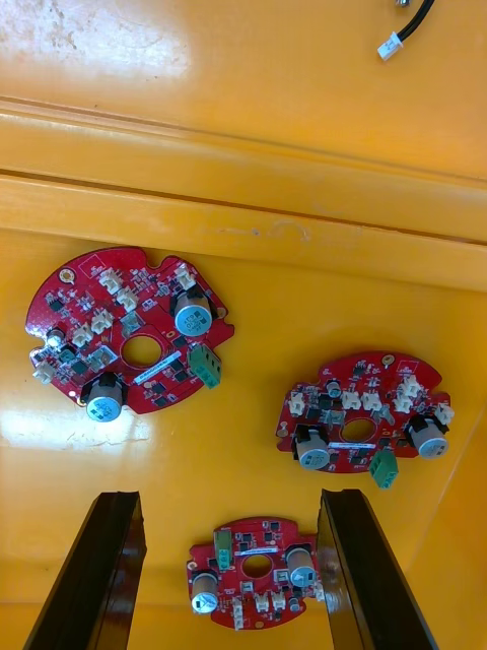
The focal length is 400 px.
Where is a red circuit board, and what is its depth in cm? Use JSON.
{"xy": [71, 297], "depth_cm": 17.5}
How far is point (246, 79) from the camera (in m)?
0.159
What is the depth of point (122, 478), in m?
0.234
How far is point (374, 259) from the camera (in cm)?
12.4
